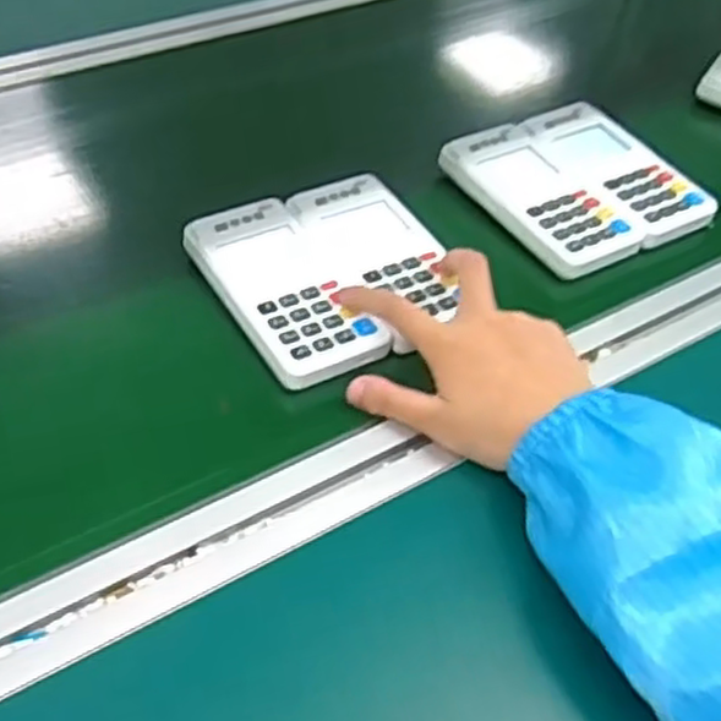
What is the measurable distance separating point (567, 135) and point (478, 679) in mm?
404

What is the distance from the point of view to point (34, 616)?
0.383 m

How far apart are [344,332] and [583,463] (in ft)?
0.516

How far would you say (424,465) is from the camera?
1.552 ft

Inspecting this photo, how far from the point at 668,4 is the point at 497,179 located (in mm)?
578

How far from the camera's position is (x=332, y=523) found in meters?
0.449

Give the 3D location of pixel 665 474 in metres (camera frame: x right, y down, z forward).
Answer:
(0.126, 0.048, 0.394)

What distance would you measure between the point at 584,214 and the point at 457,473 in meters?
0.227

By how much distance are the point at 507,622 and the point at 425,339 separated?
146mm

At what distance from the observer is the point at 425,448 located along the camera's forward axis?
48.0cm

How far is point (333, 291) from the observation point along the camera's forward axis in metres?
0.523

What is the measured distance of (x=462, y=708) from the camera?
429 millimetres

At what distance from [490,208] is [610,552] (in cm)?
29.5

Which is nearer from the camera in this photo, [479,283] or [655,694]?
[655,694]

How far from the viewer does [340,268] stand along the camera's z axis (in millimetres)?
541

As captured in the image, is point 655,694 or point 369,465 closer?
point 655,694

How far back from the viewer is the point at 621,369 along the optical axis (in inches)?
21.65

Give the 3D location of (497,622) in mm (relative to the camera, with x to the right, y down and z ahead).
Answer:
(64, 127, 440)

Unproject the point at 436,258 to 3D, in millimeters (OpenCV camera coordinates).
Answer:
(44, -61, 557)

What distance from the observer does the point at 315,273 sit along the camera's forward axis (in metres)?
0.535

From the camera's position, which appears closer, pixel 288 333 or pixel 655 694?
pixel 655 694
